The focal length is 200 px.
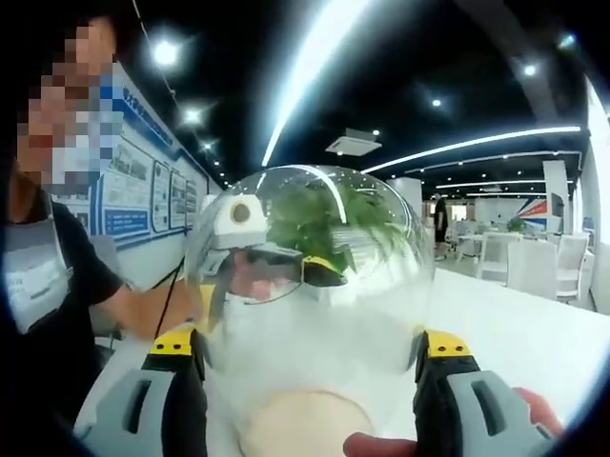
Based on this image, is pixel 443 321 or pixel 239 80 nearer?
pixel 443 321

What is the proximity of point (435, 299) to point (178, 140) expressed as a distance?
4260mm

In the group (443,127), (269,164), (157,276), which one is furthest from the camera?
(269,164)

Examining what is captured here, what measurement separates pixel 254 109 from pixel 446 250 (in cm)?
494.4

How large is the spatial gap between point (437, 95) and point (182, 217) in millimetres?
4930

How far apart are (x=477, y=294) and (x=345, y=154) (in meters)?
4.325

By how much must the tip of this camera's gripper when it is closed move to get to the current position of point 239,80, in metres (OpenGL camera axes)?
(-0.984, 2.079, -1.823)

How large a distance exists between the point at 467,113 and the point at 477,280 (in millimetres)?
2988

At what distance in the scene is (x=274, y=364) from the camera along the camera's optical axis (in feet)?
0.223

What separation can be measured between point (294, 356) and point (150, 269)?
9.565ft

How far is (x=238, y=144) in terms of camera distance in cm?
390.2

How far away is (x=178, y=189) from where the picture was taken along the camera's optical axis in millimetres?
3214

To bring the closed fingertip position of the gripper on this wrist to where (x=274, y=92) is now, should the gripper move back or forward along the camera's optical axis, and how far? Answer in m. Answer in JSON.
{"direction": "forward", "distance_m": 2.174}

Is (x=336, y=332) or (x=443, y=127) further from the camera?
(x=443, y=127)

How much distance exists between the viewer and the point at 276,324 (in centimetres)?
7.4

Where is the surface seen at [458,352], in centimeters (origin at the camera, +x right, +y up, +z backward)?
(6.5, -5.3, -6.1)

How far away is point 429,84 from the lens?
1.734m

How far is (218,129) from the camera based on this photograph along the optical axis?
3196 mm

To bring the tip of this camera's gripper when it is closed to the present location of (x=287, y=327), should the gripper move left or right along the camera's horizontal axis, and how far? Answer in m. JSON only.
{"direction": "left", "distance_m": 0.022}

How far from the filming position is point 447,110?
2155mm

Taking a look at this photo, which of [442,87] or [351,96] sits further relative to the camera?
[351,96]

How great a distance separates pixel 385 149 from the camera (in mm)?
3967

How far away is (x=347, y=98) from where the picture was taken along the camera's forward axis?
8.008 ft

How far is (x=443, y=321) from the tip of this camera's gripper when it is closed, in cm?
44.6

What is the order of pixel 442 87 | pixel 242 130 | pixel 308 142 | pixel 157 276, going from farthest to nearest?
pixel 308 142, pixel 242 130, pixel 157 276, pixel 442 87

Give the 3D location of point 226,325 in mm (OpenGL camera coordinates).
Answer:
(-37, -39, -73)

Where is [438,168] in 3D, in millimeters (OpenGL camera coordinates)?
(3157, 1662, -4180)
